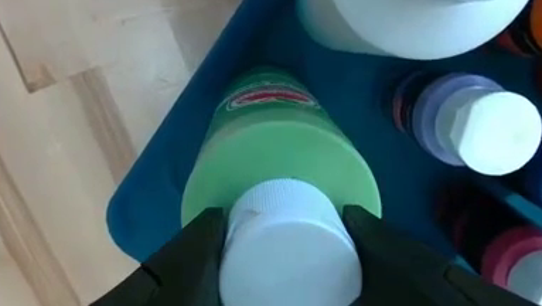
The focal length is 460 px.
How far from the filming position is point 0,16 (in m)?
0.24

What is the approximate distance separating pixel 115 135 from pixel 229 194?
0.16 m

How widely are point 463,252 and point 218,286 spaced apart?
165 mm

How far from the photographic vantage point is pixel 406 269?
7.6cm

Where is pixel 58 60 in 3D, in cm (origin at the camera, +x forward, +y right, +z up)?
(24.3, -11.4, 5.0)

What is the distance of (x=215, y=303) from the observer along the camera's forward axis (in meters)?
0.09

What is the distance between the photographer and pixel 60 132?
0.826 feet

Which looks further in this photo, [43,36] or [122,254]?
[122,254]

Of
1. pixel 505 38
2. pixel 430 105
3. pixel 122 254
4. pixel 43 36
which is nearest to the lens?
pixel 430 105

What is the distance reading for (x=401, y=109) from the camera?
0.20m

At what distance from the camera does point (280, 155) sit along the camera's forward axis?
11.1 centimetres

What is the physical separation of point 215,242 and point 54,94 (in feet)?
0.66

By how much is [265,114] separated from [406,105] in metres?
0.09

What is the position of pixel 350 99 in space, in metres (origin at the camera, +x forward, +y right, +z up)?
(0.248, 0.042, 0.028)

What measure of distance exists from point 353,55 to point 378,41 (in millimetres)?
137

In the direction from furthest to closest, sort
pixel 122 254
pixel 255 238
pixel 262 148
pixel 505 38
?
pixel 122 254
pixel 505 38
pixel 262 148
pixel 255 238

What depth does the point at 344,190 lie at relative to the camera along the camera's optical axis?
113 millimetres

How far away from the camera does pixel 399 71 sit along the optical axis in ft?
0.80

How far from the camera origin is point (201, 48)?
0.24 meters

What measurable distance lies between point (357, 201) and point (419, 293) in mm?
45

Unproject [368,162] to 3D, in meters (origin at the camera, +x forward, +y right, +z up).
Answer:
(0.256, 0.053, -0.005)

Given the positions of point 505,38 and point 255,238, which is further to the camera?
point 505,38
